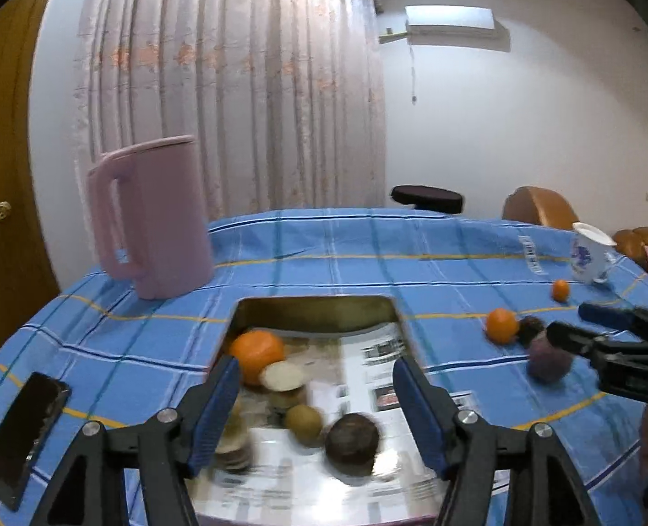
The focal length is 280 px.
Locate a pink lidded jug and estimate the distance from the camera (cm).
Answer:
(152,218), 30.7 cm

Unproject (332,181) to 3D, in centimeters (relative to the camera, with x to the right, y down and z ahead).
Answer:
(5.9, -56.3, 188.5)

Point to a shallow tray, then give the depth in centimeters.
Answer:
(313,308), 26.3 centimeters

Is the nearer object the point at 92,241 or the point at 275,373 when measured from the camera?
the point at 275,373

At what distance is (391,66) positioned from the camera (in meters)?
2.173

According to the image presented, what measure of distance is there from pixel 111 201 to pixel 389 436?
1.179ft

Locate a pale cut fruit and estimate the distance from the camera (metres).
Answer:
[284, 376], 0.186 metres

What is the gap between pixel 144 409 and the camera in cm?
17.2

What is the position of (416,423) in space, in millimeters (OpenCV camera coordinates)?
(33, 54, 82)

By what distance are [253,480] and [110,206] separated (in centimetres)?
30.8

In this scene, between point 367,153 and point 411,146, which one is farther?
point 411,146

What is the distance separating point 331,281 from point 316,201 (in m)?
1.434

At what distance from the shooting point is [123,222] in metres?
0.299

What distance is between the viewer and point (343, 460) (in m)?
0.136

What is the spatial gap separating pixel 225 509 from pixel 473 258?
0.478 metres

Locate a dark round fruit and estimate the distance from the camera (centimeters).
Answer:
[351, 440], 14.2 centimeters

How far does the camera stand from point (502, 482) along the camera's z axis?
0.376 ft

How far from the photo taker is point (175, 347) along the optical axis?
0.809ft

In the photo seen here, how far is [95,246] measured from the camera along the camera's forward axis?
252mm

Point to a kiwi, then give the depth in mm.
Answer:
(304, 423), 159 mm

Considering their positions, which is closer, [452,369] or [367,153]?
[452,369]

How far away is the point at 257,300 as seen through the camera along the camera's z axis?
10.13 inches

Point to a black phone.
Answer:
(24, 438)
